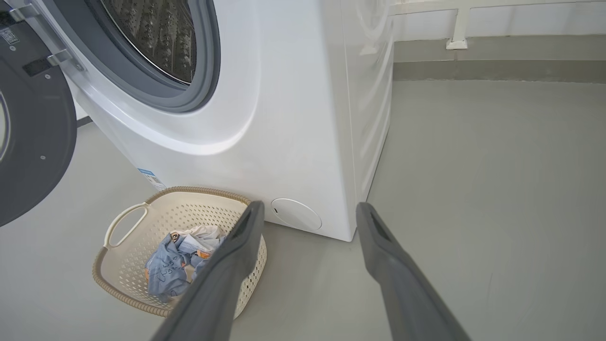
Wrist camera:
Give me the direct distance from point (x=226, y=112) to point (x=104, y=12). Answer in centimetres. roughly 30.5 cm
What distance is point (x=368, y=285) from the camera at? Answer in centimetres. roughly 40.2 cm
How far off is point (x=492, y=55) from point (x=174, y=285)? Answer in centimetres. roughly 109.4 cm
Tell me if point (x=226, y=112) is farther away than point (x=311, y=34). Return a boolean. true
Give the 3D distance separating point (x=311, y=34) and point (x=368, y=285). Answer in centimetres. roughly 39.0 cm
what depth is point (x=104, y=12) at
Answer in centimetres. roughly 38.6 cm
From where this photo was taken, how far away is point (x=174, y=285)? Answer in centimetres. roughly 42.1 cm
